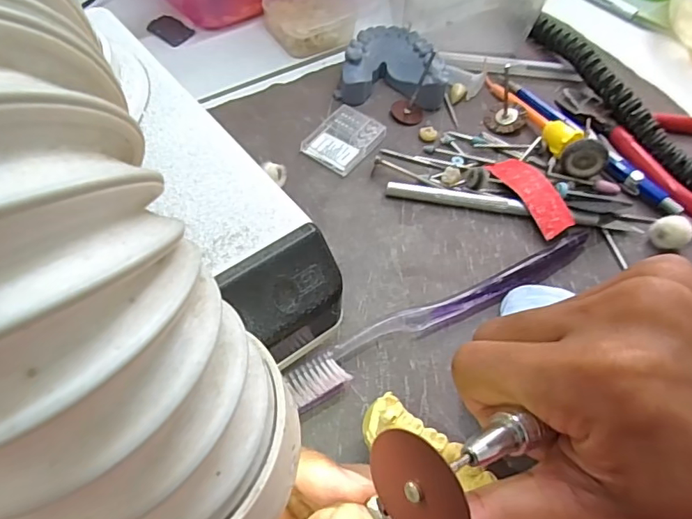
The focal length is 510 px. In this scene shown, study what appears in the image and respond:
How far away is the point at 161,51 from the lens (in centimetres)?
35.7

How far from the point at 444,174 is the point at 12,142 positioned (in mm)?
270

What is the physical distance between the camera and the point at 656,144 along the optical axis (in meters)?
0.33

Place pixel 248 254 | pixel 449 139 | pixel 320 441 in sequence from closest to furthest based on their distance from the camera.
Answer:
pixel 248 254
pixel 320 441
pixel 449 139

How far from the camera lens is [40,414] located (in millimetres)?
59

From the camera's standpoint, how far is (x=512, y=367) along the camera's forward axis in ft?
0.50

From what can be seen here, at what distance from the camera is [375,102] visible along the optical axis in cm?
34.8

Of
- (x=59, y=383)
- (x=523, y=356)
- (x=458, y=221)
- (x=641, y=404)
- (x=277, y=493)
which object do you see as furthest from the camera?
(x=458, y=221)

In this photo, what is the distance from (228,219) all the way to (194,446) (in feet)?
0.42

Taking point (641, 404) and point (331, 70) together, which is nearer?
point (641, 404)

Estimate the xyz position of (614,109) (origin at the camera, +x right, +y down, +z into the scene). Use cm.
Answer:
(16.4, -9.1, 34.5)

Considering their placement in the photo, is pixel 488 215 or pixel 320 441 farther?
pixel 488 215

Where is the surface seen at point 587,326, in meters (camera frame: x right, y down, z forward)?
(0.068, 0.020, 0.154)

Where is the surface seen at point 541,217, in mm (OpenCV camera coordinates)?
(104, -21, 294)

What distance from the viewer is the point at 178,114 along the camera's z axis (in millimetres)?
228

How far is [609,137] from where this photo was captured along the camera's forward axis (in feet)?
1.12

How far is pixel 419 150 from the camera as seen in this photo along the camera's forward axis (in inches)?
12.86

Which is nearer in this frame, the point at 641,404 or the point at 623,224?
the point at 641,404

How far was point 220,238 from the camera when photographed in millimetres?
192

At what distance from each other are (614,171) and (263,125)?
212mm

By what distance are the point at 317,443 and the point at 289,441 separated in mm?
125

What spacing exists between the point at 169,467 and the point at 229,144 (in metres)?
0.17

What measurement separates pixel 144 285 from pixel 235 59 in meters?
0.33
